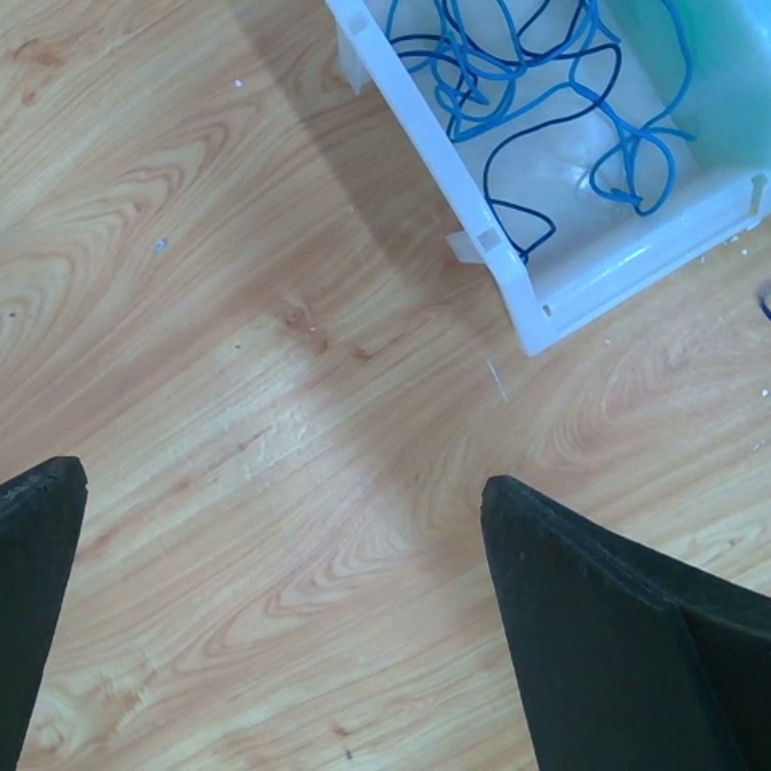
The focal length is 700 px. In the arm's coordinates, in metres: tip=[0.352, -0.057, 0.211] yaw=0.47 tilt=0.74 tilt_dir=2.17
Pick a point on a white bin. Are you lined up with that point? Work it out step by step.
White bin: pixel (746, 111)
Where the gripper would land if it went straight down: (334, 374)
Gap right in the image ~ 0.153 m
Gap up in the image ~ 0.109 m
Image right, in the arm's axes = (cos(yaw), sin(yaw)) = (cos(0.47), sin(0.47)) = (0.892, 0.453)
Image up, in the arm's axes = (-sin(yaw), cos(yaw)) = (-0.453, 0.892)
Move = gap right * image right + gap up * image up = 0.153 * (0.892, 0.453) + 0.109 * (-0.453, 0.892) = (0.087, 0.167) m
Target = tip + move = (0.352, -0.057) + (0.087, 0.167) = (0.439, 0.110) m
Length of the move = sqrt(0.087**2 + 0.167**2) = 0.188 m
Lined up (within 0.02 m)? 0.188 >= 0.02, so no
